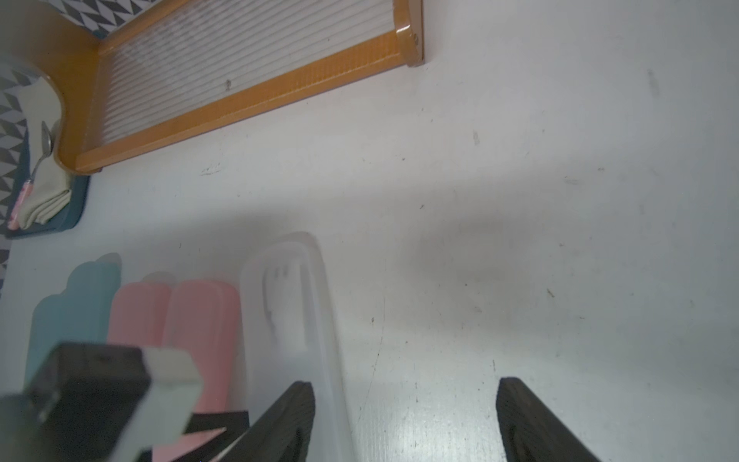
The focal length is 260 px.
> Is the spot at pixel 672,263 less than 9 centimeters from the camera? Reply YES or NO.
NO
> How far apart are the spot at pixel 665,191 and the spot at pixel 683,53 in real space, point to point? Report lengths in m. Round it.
About 0.08 meters
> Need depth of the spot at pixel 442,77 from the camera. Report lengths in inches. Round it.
About 8 inches
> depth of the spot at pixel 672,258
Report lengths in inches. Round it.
About 5 inches
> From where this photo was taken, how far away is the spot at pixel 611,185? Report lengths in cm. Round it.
About 15 centimeters
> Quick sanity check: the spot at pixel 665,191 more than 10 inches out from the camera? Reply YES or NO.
NO
